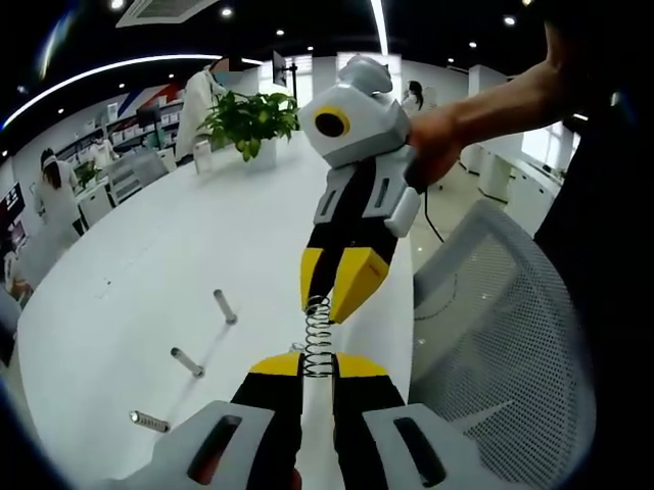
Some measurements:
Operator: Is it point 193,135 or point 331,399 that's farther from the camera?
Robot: point 193,135
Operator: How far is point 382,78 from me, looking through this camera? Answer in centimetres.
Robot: 11.1 centimetres
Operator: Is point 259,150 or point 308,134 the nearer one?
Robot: point 308,134
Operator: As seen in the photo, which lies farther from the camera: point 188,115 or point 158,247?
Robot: point 188,115
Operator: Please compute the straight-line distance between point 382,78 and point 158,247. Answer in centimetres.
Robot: 51.4 centimetres
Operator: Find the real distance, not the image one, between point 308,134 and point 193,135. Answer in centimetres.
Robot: 152.1 centimetres
